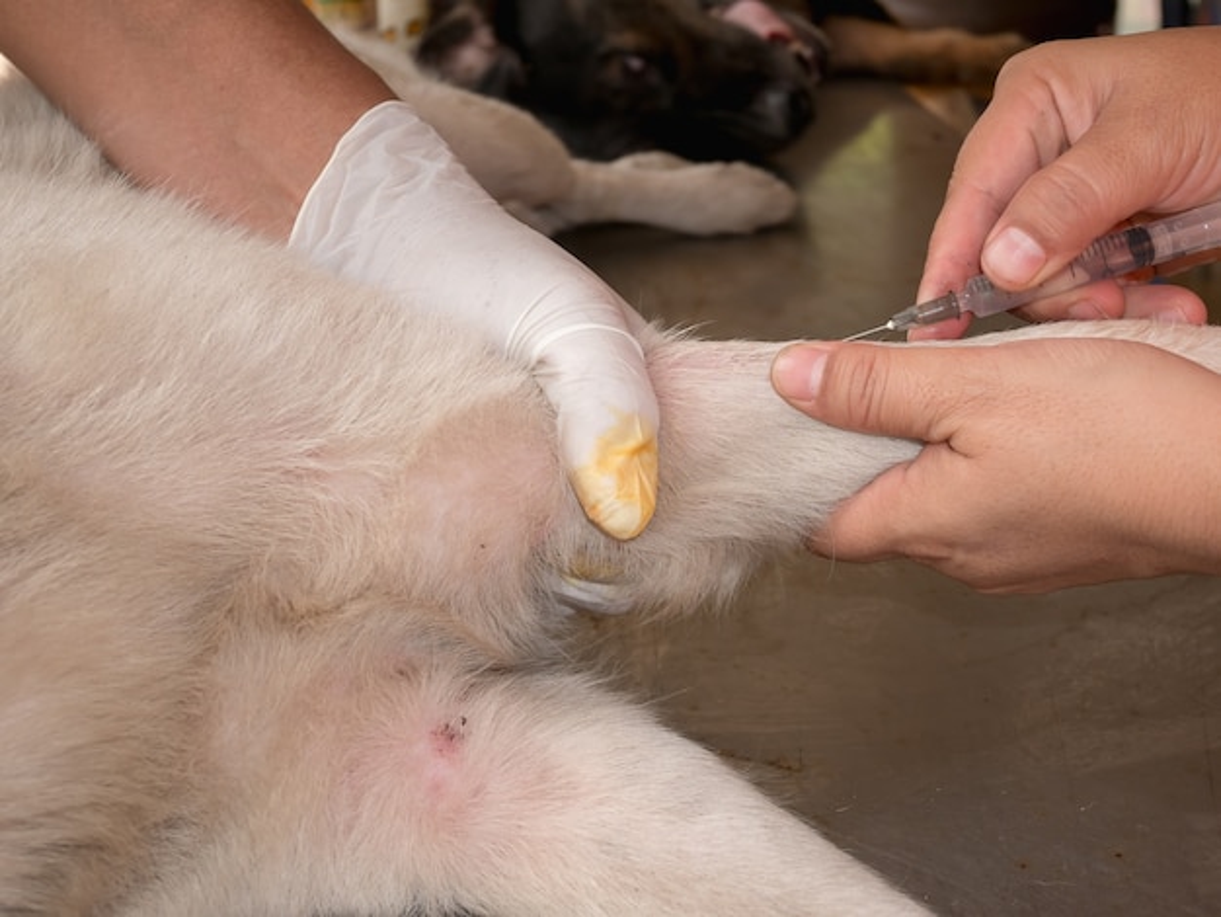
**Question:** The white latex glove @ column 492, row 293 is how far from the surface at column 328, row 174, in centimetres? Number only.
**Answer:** 8.9

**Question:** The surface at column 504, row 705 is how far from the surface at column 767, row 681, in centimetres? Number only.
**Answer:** 14.9

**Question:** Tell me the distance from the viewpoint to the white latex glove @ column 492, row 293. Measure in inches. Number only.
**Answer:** 28.4

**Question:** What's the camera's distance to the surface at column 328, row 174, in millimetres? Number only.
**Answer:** 772

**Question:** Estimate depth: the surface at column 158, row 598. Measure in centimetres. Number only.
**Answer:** 64.8

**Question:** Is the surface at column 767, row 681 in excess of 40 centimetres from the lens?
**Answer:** yes

